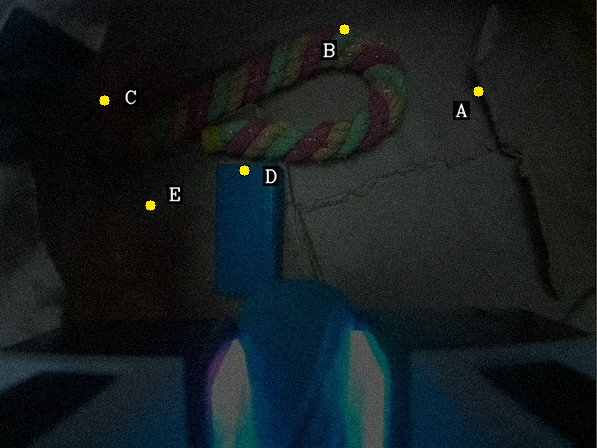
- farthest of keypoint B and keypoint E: keypoint E
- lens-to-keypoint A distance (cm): 14.5
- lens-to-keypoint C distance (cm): 12.4
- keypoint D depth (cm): 14.2
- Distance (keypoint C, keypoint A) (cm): 17.3
